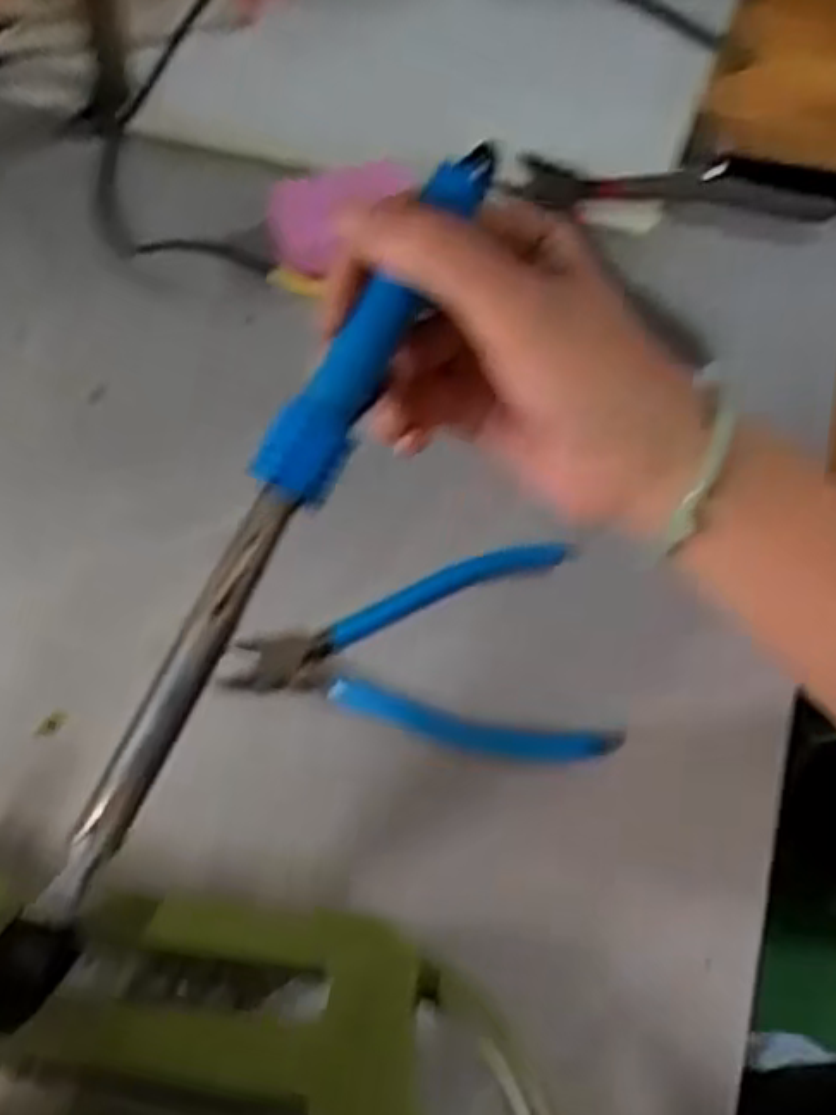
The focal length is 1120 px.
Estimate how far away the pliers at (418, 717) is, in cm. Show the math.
Edges: (234, 649), (570, 554)
Actual size across the view ≈ 14.2 cm
Apparent size = √((570 − 234)² + (649 − 554)²) = 349 px
Distance = focal length × actual size ÷ apparent size = 1120 × 14.2 ÷ 349 = 45.6 cm
